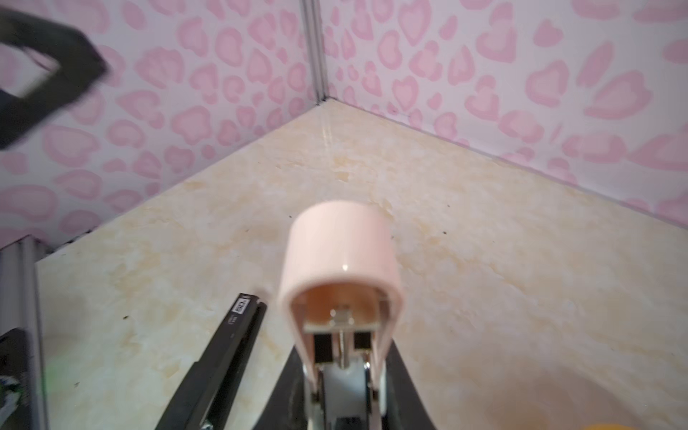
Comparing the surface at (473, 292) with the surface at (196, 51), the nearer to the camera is the surface at (473, 292).
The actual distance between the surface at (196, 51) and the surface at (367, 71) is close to 389 mm.
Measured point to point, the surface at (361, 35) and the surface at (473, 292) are 573 mm apart.
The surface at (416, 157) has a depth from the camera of 496 mm.
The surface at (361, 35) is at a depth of 573 mm.
